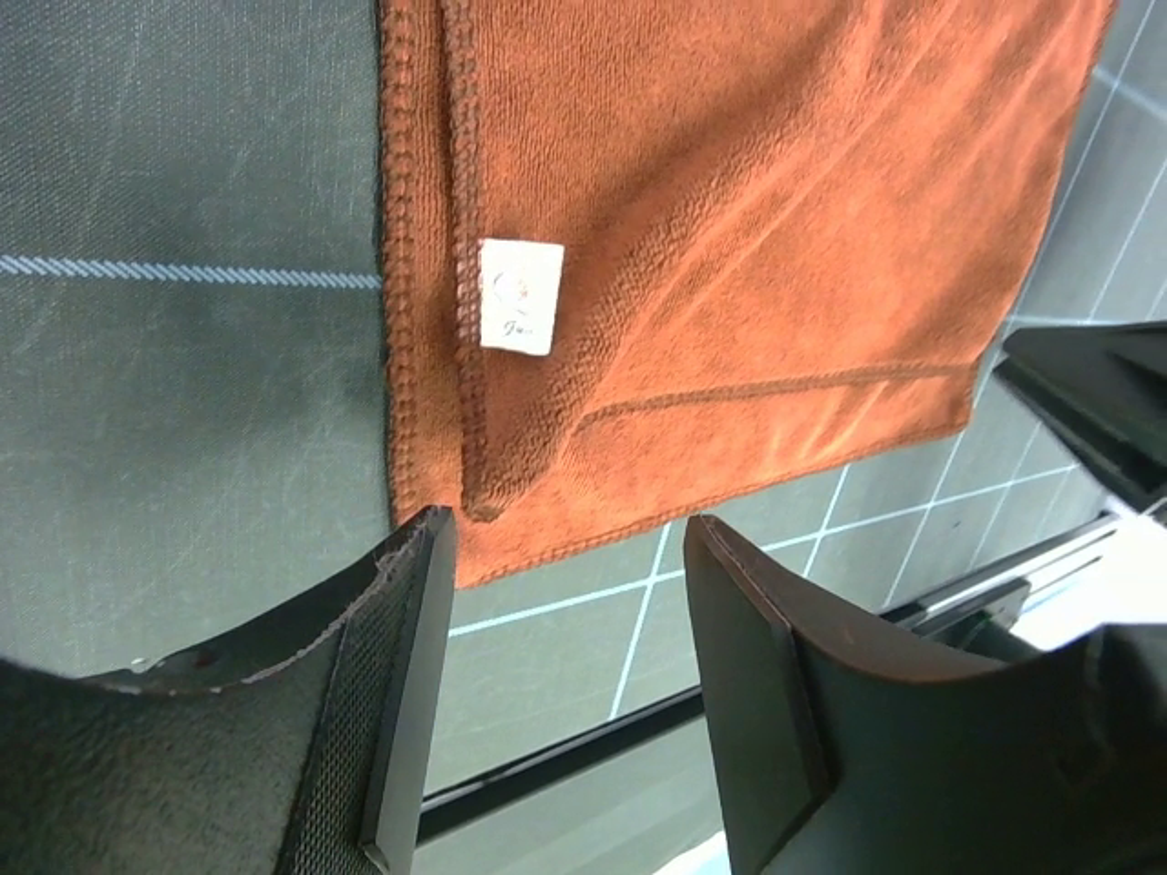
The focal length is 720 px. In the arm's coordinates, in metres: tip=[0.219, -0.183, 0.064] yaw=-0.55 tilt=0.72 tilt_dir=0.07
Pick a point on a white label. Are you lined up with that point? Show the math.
White label: pixel (520, 272)
Going straight down, the gripper lands at: (523, 491)
Gap right in the image ≈ 0.012 m
Gap up in the image ≈ 0.045 m
Image right, in the arm's axes = (cos(yaw), sin(yaw)) = (cos(-0.55), sin(-0.55)) = (0.853, -0.523)
Image up, in the arm's axes = (-sin(yaw), cos(yaw)) = (0.523, 0.853)
Move = gap right * image right + gap up * image up = 0.012 * (0.853, -0.523) + 0.045 * (0.523, 0.853) = (0.034, 0.032) m
New position = tip + move = (0.219, -0.183) + (0.034, 0.032) = (0.253, -0.151) m
Length of the move = sqrt(0.034^2 + 0.032^2) = 0.047 m
Lined up (within 0.02 m)? 0.047 >= 0.02, so no
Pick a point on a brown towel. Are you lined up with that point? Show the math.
Brown towel: pixel (795, 192)
Going straight down, the gripper lands at: (523, 491)
Gap right in the image ≈ 0.098 m
Gap up in the image ≈ 0.056 m
Image right, in the arm's axes = (cos(yaw), sin(yaw)) = (cos(-0.55), sin(-0.55)) = (0.853, -0.523)
Image up, in the arm's axes = (-sin(yaw), cos(yaw)) = (0.523, 0.853)
Move = gap right * image right + gap up * image up = 0.098 * (0.853, -0.523) + 0.056 * (0.523, 0.853) = (0.113, -0.003) m
New position = tip + move = (0.219, -0.183) + (0.113, -0.003) = (0.332, -0.186) m
Length of the move = sqrt(0.113^2 + (-0.003)^2) = 0.113 m
Lined up (within 0.02 m)? 0.113 >= 0.02, so no
